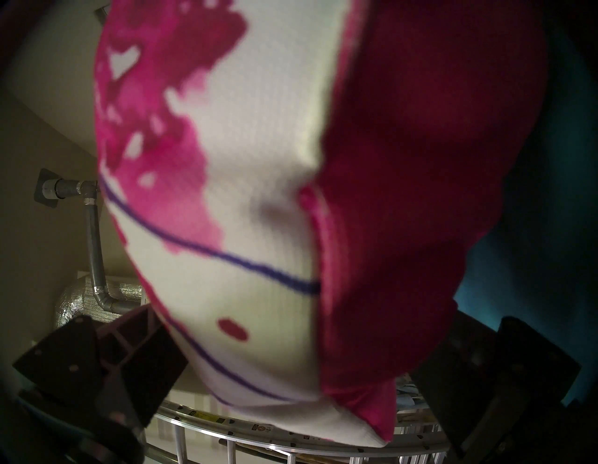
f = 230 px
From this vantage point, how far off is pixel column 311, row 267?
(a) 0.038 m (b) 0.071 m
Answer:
(a) 0.038 m
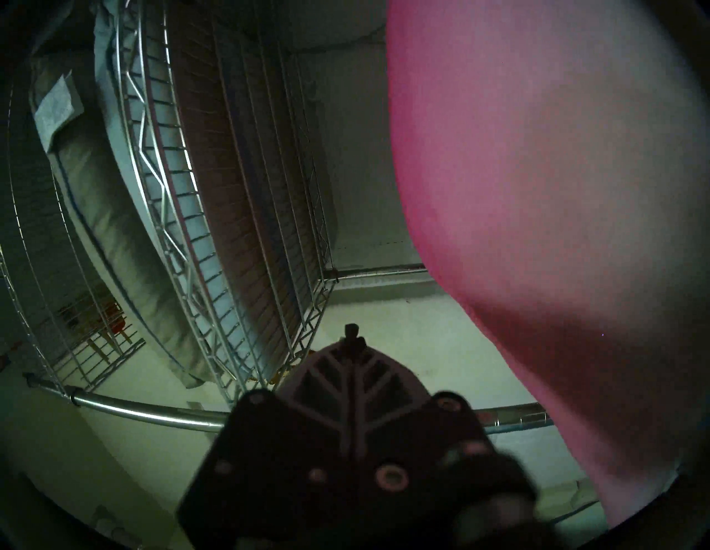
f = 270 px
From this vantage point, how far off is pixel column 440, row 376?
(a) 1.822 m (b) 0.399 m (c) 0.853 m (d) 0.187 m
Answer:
(c) 0.853 m
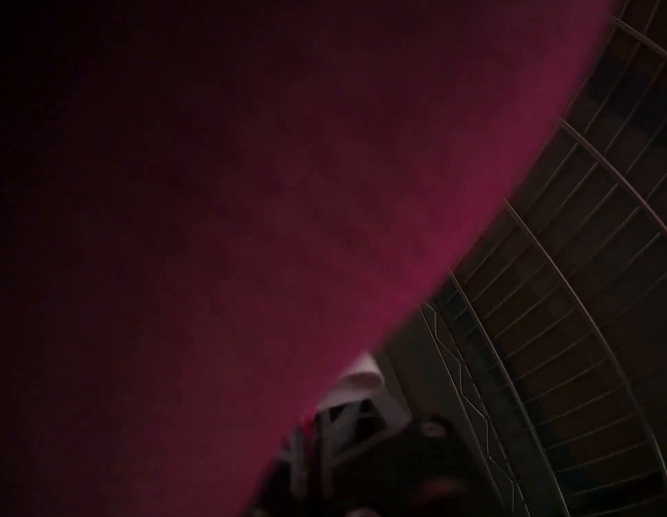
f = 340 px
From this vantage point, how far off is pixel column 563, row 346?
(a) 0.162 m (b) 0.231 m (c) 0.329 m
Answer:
(b) 0.231 m
